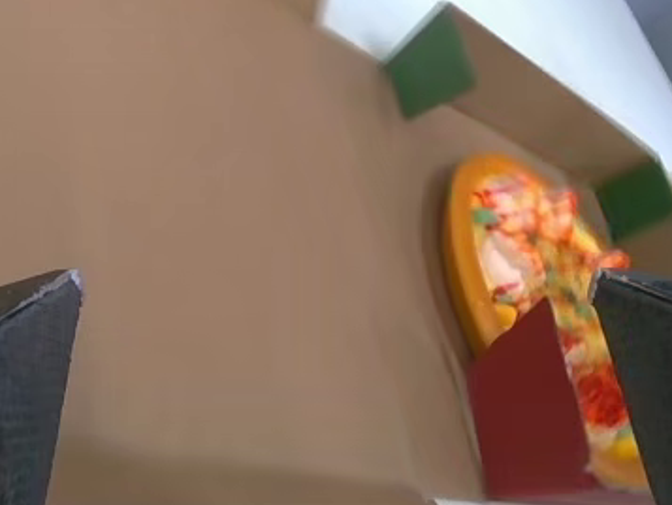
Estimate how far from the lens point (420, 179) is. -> 34.7 centimetres
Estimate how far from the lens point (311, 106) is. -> 30.1 centimetres
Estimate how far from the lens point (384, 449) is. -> 24.1 centimetres
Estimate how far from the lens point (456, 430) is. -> 27.5 centimetres
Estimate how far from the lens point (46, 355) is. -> 8.5 centimetres
